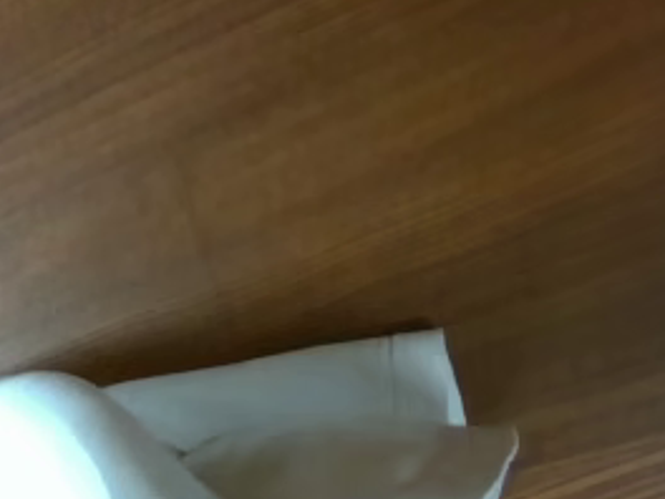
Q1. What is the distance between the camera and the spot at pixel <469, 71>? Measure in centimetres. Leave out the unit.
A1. 40.1

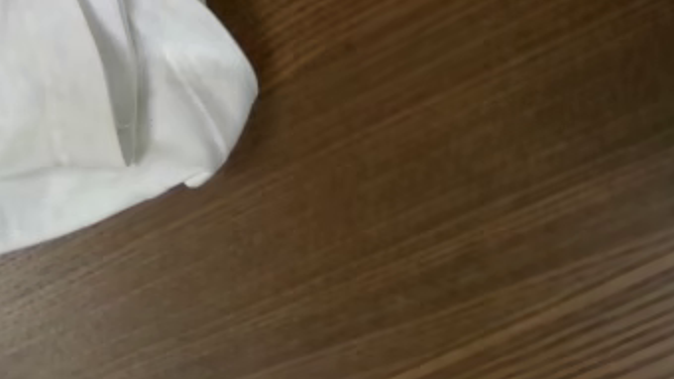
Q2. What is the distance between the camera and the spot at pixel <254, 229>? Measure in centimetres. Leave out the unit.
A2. 25.0

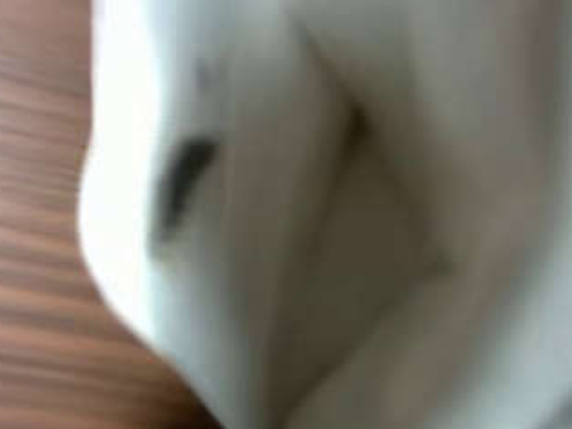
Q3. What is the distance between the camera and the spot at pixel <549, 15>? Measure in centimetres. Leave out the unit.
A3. 9.8

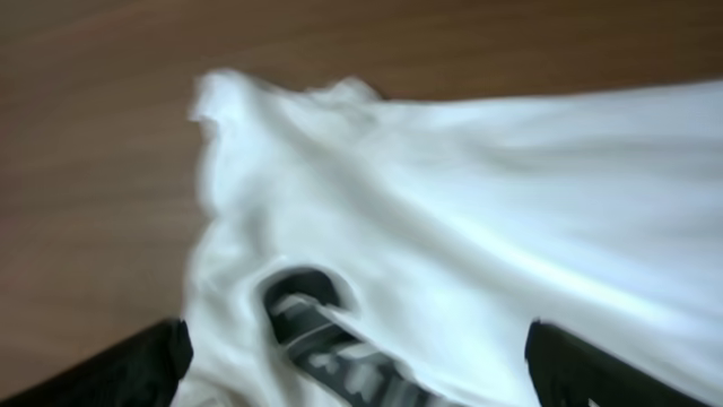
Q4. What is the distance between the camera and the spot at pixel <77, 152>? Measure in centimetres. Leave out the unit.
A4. 39.4

